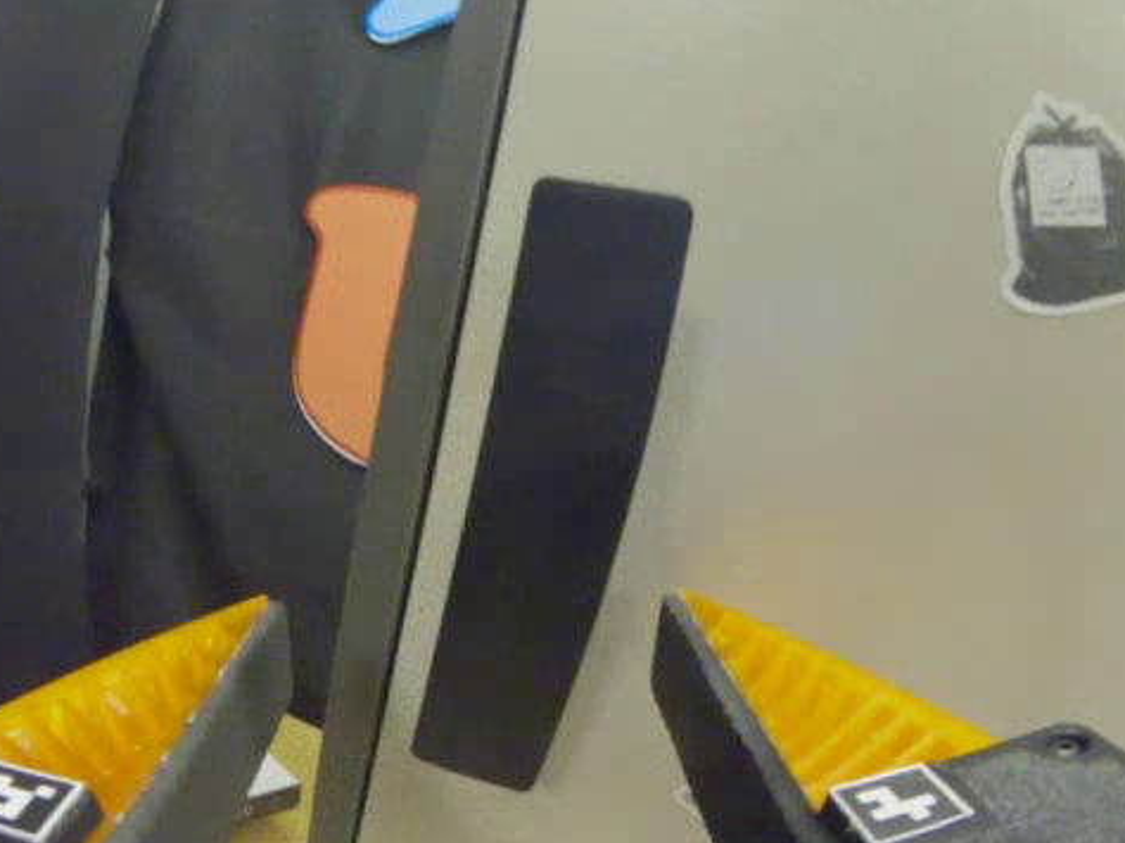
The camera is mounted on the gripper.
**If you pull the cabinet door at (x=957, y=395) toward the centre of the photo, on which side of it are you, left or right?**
left

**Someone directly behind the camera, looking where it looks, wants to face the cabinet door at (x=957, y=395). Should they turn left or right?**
right

